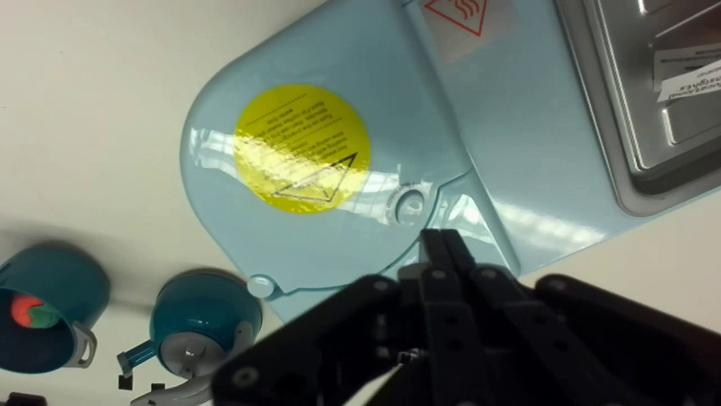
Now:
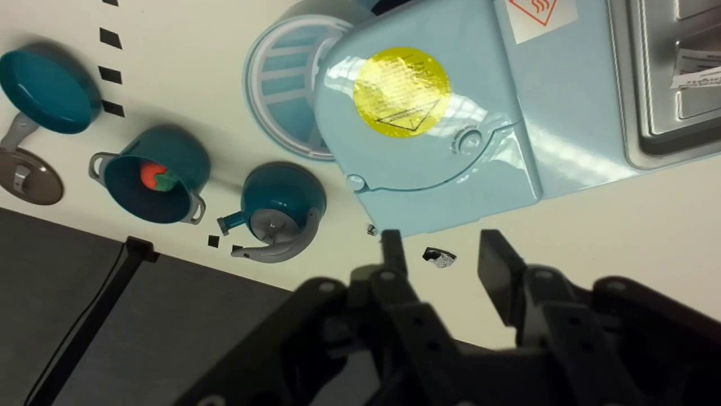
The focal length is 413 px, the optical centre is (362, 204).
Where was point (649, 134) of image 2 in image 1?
[639, 169]
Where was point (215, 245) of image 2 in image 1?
[128, 386]
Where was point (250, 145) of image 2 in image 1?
[160, 252]
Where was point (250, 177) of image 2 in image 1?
[161, 293]
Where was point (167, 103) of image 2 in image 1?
[46, 215]
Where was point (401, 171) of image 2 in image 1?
[323, 261]
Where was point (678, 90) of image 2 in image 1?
[664, 106]
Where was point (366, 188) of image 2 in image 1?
[278, 292]
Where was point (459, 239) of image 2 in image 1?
hidden
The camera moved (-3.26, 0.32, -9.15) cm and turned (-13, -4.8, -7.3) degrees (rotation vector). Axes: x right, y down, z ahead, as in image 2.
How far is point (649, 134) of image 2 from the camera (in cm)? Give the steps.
Same point in image 1: (639, 169)
Lens distortion: small
With the camera's turn undone = (639, 169) rotated by (13, 4.8, 7.3) degrees = (713, 108)
Disparity in x = 713 - 649 = 64 px
Pixels from centre = 713 - 362 = 351 px
Depth = (focal length * move right - pixels from centre * move ahead) / disparity = (413 * (-3.26) - 351 * (-9.15)) / 64 = (-1346.38 - (-3211.65)) / 64 = 1865.27 / 64 = 29.1 cm
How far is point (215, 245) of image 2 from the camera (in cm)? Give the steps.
Same point in image 1: (128, 386)
Lens distortion: small
With the camera's turn undone = (128, 386) rotated by (13, 4.8, 7.3) degrees = (171, 252)
Disparity in x = 171 - 215 = -44 px
Pixels from centre = 171 - 362 = -191 px
Depth = (focal length * move right - pixels from centre * move ahead) / disparity = (413 * (-3.26) - (-191) * (-9.15)) / (-44) = (-1346.38 - 1747.65) / (-44) = -3094.03 / (-44) = 70.3 cm
